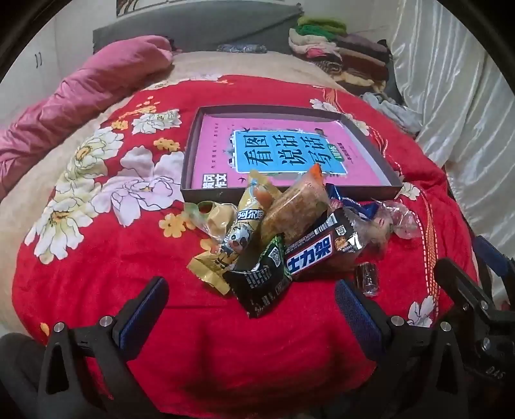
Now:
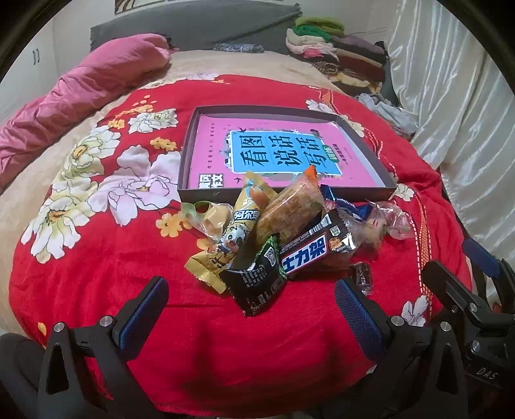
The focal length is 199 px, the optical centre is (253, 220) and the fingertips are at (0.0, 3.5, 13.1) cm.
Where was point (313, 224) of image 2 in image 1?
[318, 224]
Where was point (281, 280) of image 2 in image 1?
[285, 281]
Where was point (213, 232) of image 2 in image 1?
[216, 232]
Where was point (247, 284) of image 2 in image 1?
[251, 285]
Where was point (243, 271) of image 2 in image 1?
[247, 272]
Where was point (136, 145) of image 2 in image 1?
[140, 146]
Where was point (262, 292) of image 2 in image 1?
[267, 294]
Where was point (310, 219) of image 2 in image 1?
[315, 218]
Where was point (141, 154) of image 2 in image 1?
[144, 155]
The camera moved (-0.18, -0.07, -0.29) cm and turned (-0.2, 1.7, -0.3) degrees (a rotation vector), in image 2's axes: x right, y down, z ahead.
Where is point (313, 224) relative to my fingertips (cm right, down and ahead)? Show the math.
Match in image 1: (318, 224)
Lens distortion: small
Without the rotation = (318, 224) rotated by (0.2, -1.7, 0.3) degrees = (312, 224)
Parallax in x = 312 - 313 = -1 px, too small to triangulate
Estimated depth: about 18.7 cm
Right of the camera: about 5.8 cm
Down from the camera: about 0.4 cm
From the fingertips = (right, down, depth) - fingertips = (5.8, 0.4, 18.7) - (0.0, 3.5, 13.1) = (5.8, -3.1, 5.6) cm
Between the fingers? no
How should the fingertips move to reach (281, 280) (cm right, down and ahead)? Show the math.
Match in image 1: (285, 281)
Lens distortion: small
Without the rotation = (285, 281) rotated by (0.2, -1.7, 0.3) degrees = (279, 280)
Parallax in x = 279 - 281 = -2 px, too small to triangulate
Estimated depth: about 17.6 cm
Right of the camera: about 2.5 cm
Down from the camera: about 5.5 cm
From the fingertips = (right, down, depth) - fingertips = (2.5, 5.5, 17.6) - (0.0, 3.5, 13.1) = (2.5, 2.0, 4.5) cm
Between the fingers? no
